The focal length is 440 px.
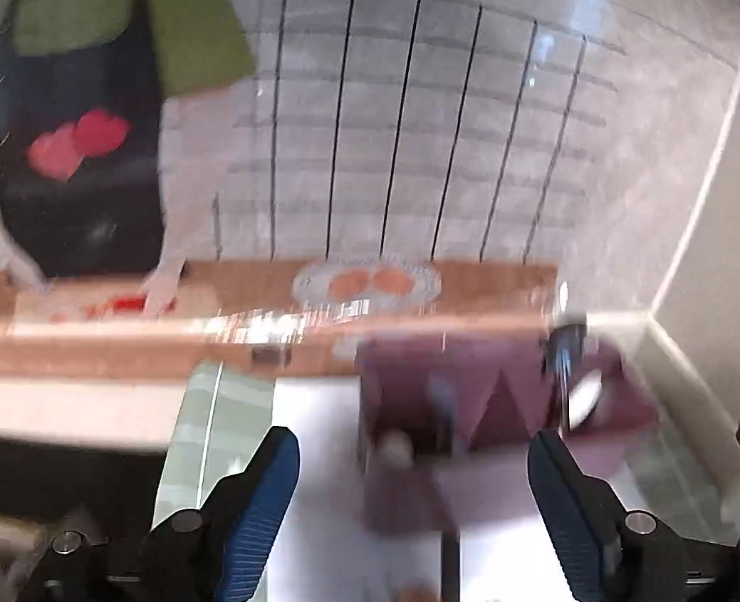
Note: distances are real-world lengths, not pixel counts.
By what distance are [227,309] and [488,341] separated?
0.663 ft

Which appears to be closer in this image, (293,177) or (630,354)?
(293,177)

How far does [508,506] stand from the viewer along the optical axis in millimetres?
248

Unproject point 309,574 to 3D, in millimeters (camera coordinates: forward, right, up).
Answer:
(236, -42, -171)

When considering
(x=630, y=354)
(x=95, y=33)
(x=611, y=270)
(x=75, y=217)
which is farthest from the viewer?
(x=630, y=354)

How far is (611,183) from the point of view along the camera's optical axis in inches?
12.37

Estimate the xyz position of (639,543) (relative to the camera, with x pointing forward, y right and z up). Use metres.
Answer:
(0.060, 0.048, -0.044)

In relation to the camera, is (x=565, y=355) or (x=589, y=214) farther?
(x=589, y=214)

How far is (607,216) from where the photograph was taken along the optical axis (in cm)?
33.3

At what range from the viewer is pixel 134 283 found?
31.2 centimetres

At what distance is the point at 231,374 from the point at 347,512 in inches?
5.87

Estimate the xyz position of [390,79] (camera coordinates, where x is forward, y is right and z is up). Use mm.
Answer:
(254, 11, 141)

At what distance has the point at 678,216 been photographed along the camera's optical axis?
0.341m

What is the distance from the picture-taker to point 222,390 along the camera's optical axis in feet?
1.102

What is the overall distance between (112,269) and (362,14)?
0.840 ft

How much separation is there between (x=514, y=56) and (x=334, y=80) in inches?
4.76

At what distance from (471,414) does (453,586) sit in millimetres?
119

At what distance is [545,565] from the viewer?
0.246m

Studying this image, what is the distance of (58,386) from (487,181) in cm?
41.6

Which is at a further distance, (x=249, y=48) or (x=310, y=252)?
(x=310, y=252)

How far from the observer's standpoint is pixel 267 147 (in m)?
0.270

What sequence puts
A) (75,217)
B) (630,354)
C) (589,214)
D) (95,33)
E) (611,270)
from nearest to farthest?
(95,33), (75,217), (589,214), (611,270), (630,354)

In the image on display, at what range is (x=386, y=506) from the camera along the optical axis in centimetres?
23.1
